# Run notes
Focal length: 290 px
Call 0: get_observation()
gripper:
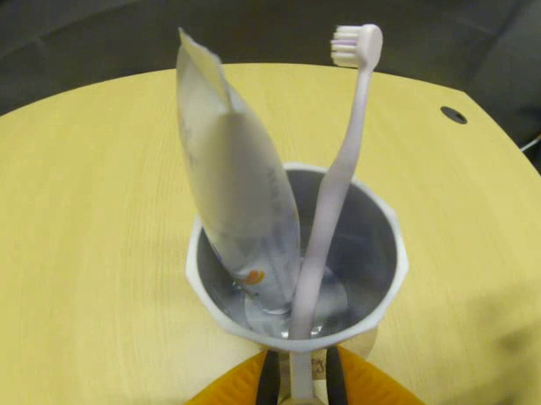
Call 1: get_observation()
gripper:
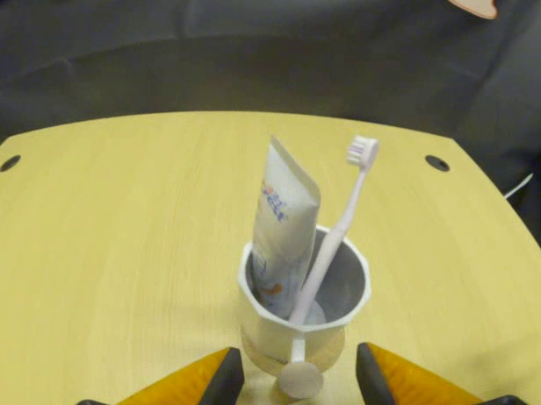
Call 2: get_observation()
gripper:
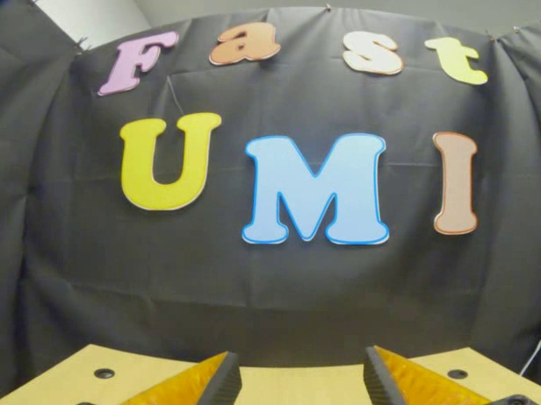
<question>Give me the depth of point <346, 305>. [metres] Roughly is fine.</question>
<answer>Around 0.68 m.</answer>
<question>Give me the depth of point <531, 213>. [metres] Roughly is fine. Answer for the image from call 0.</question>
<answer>Estimated at 0.28 m.</answer>
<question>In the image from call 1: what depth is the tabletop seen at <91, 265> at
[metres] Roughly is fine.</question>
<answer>Roughly 0.27 m.</answer>
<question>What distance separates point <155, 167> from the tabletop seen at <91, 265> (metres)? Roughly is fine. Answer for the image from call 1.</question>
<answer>roughly 0.20 m</answer>
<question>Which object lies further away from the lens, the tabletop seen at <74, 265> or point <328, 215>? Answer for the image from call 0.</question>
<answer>Looks like the tabletop seen at <74, 265>.</answer>
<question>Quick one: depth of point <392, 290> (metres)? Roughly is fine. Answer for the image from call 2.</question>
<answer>Estimated at 0.68 m.</answer>
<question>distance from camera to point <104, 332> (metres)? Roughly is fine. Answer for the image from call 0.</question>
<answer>0.17 m from the camera.</answer>
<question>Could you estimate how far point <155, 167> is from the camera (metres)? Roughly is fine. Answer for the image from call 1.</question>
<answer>It's about 0.42 m away.</answer>
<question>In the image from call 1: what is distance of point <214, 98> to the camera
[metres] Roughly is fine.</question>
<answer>Somewhere near 0.57 m.</answer>
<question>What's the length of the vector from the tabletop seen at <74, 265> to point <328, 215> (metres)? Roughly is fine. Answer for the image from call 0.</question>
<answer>The distance is about 0.23 m.</answer>
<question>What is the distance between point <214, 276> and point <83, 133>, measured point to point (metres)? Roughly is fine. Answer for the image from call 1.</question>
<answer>Roughly 0.49 m in a straight line.</answer>
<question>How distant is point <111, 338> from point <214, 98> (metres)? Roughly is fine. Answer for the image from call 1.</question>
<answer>Just about 0.54 m.</answer>
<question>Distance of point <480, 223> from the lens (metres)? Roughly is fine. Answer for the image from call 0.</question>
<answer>0.26 m.</answer>
